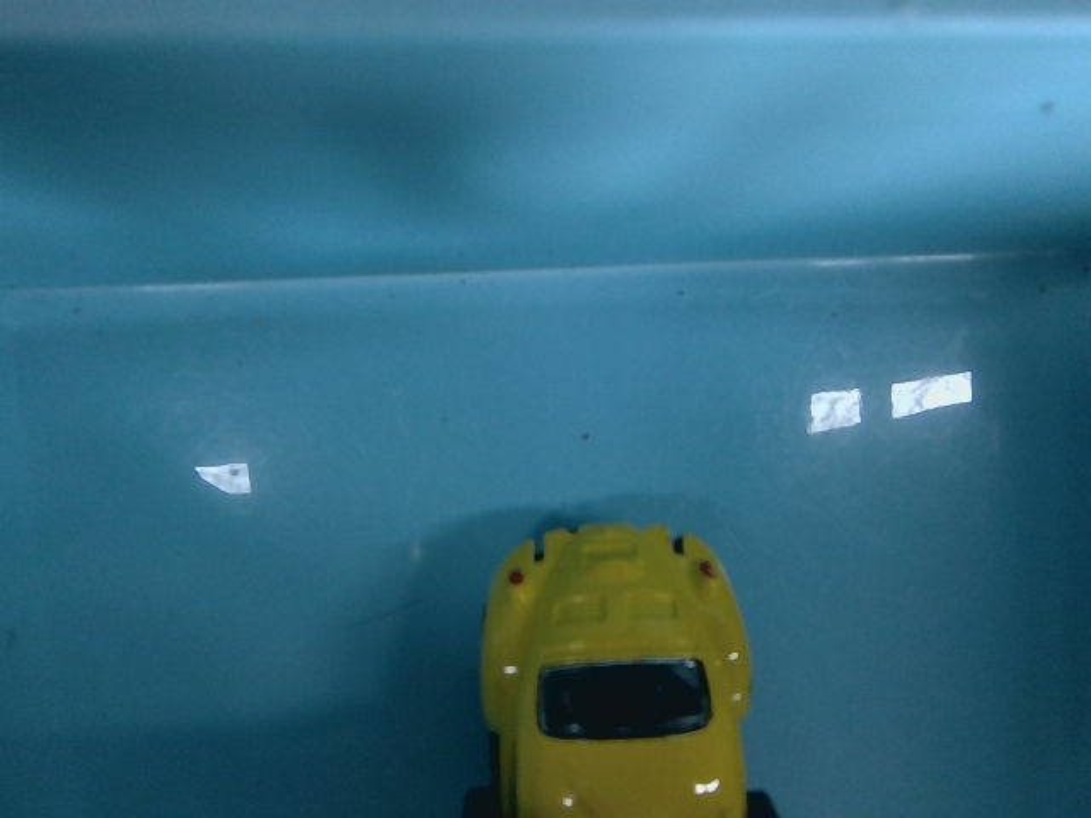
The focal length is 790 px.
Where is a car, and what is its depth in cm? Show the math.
Pixel: (616, 651)
Opposite edges: (481, 671), (750, 671)
Span in the image = 750 - 481 = 269 px
Actual span ≈ 4.4 cm
Distance from the camera = focal length · actual span / span in the image = 790 · 4.4 / 269 = 12.9 cm
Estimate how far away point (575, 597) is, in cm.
12.7
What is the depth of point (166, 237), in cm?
12.0
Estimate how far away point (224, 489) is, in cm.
15.6
